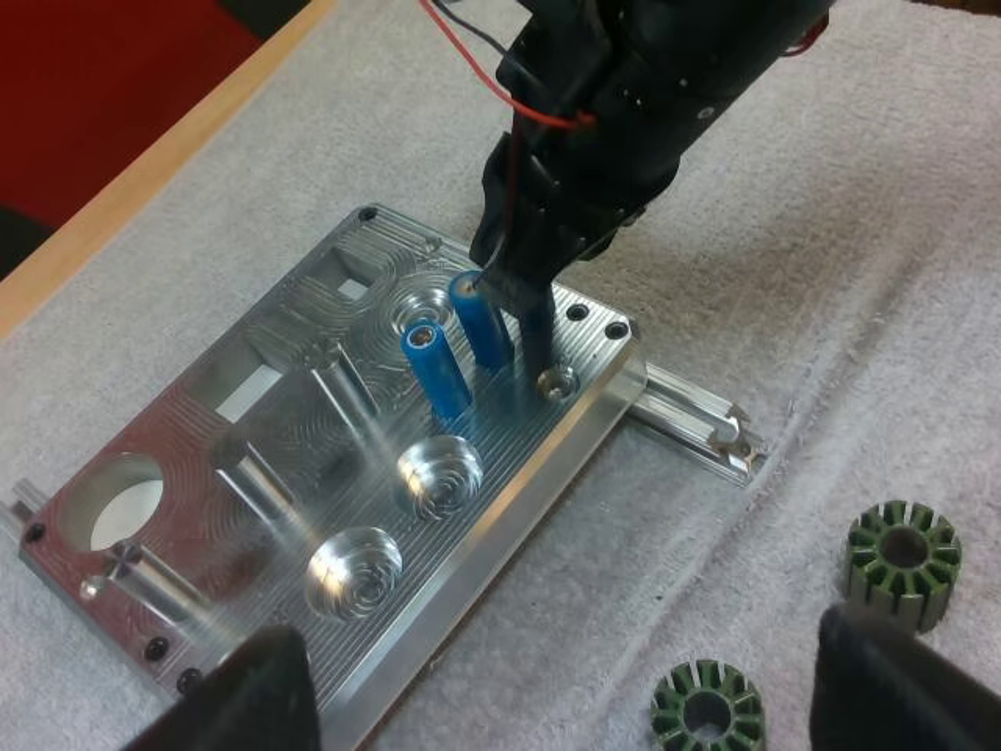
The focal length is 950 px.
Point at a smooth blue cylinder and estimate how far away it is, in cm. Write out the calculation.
Location: (426, 344)
Opposite edges: (416, 378), (456, 360)
Size in pixels = sqrt((456 - 416)^2 + (378 - 360)^2) = 44 px
Actual size ≈ 1.8 cm
Depth = focal length * actual size / size in pixels = 950 * 1.8 / 44 = 38.9 cm
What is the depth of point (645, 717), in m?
0.384
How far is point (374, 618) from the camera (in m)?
0.372
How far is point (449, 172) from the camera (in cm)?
60.4
